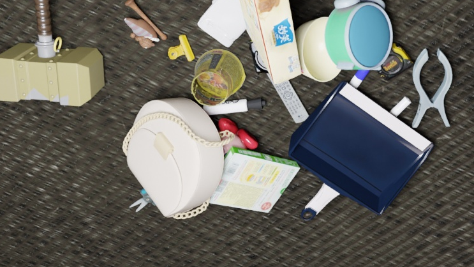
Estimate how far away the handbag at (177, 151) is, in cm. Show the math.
Edges: (178, 97), (178, 219)
True size ≈ 23.6 cm
Size in the image = 219 − 97 = 122 px
Focal length ≈ 590 px
Distance = focal length × true size / size in the image = 590 × 23.6 / 122 = 114.1 cm
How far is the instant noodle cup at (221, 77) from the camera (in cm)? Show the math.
Edges: (216, 48), (216, 104)
True size ≈ 10.7 cm
Size in the image = 104 − 48 = 56 px
Distance = focal length × true size / size in the image = 590 × 10.7 / 56 = 112.7 cm
